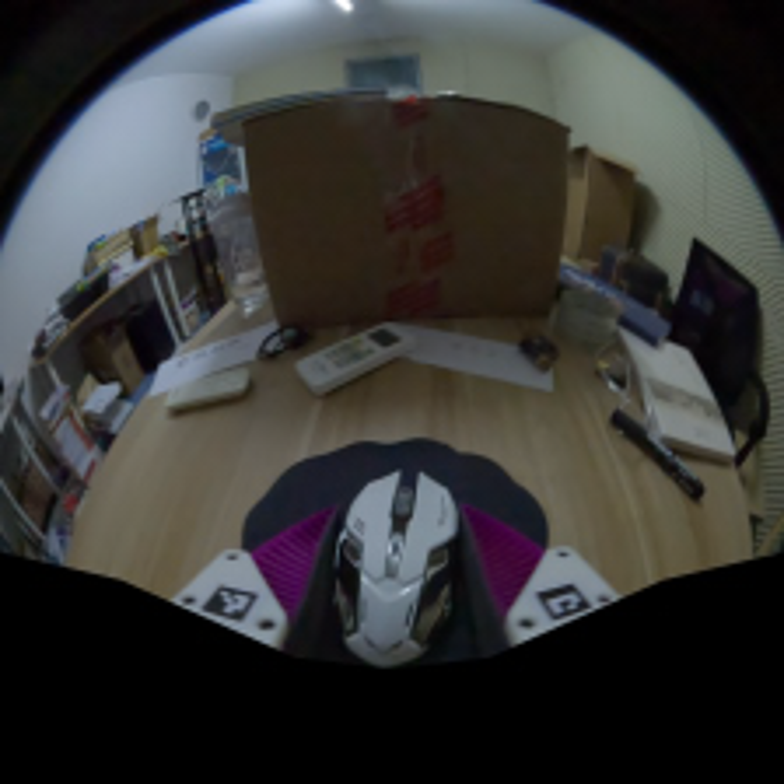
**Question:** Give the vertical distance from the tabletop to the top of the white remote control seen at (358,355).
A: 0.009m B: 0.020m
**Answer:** B

